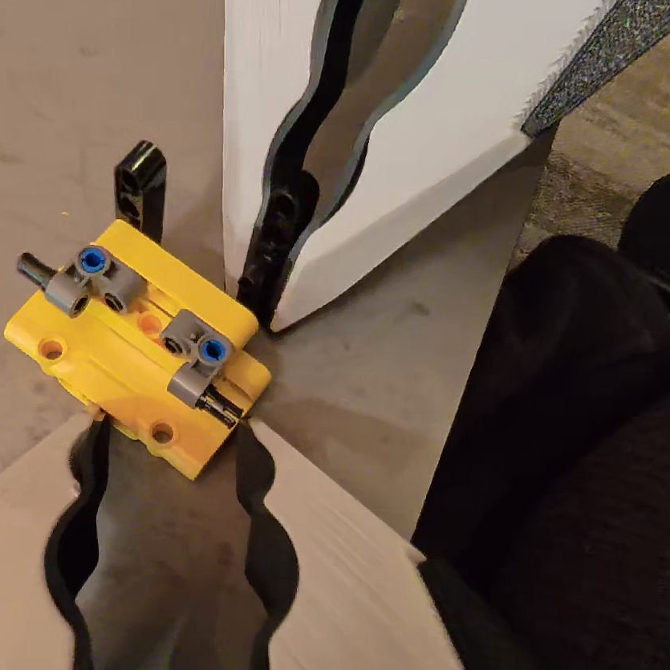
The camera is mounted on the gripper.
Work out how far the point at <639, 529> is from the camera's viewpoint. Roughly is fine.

19 centimeters.

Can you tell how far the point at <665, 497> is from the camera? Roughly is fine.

20 centimeters.

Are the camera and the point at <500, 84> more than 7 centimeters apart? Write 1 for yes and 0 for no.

1

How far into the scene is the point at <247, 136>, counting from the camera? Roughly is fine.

15 centimeters.

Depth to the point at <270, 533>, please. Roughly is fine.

10 centimeters.

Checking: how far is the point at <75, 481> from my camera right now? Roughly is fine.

10 centimeters.

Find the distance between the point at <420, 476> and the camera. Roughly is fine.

17 centimeters.

